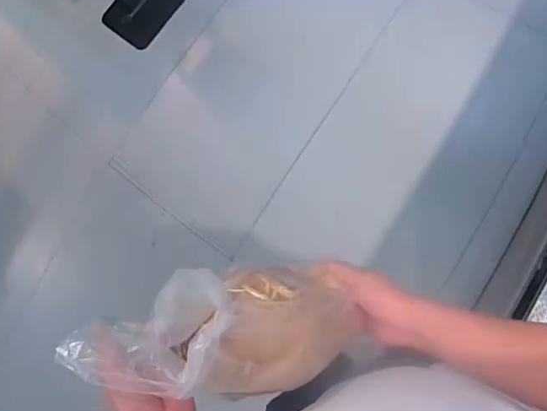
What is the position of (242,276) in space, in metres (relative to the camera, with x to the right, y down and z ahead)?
(-0.030, 0.066, 0.482)

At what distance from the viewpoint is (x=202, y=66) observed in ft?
6.288

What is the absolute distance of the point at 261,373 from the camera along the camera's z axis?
464mm

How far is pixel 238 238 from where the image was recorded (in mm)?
1739

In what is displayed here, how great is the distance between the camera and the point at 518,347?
436 mm

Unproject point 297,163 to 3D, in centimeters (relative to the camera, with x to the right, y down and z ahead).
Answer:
(8.5, -14.9, 182.2)

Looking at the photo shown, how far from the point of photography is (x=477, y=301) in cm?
136.7

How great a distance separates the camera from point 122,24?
1.993 m

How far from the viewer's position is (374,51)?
1.837m

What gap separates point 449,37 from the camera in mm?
1787

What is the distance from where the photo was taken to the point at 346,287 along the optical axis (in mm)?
580
